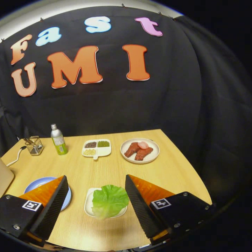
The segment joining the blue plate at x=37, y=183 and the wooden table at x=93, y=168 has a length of 26.9 cm.
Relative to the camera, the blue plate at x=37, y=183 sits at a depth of 30.7 cm.
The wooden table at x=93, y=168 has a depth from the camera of 46.9 cm.
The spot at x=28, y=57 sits 48.1 cm from the camera.
